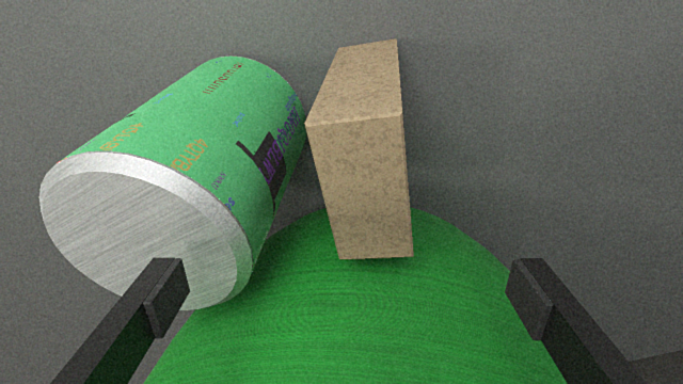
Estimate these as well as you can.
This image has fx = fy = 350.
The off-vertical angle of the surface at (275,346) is 2°.
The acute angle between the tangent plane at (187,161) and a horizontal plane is 90°.
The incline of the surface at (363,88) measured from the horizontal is 90°.
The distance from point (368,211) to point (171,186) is 6.4 centimeters.
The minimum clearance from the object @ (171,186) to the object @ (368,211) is 2.5 centimeters.
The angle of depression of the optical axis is 53°.
